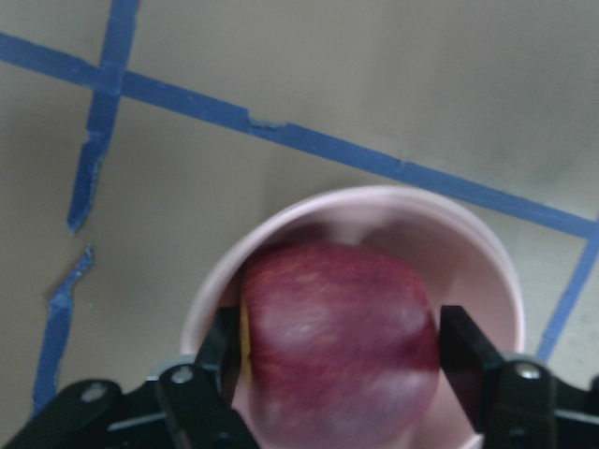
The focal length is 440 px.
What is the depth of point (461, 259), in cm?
20.0
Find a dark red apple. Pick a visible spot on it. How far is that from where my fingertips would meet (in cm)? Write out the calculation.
Where the fingertips would meet: pixel (338, 329), depth ≈ 15.9 cm
Dark red apple: pixel (343, 351), depth ≈ 14.1 cm
Ahead = object depth − fingertip depth = 14.1 − 15.9 = -1.8 cm
Right of the fingertips ≈ 0.0 cm
Down from the fingertips ≈ 0.3 cm
Straight-line distance = √(ahead² + right² + down²) = √((-1.8)² + 0.0² + 0.3²) = 1.8 cm
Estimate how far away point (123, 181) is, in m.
0.180
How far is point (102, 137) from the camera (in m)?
0.174
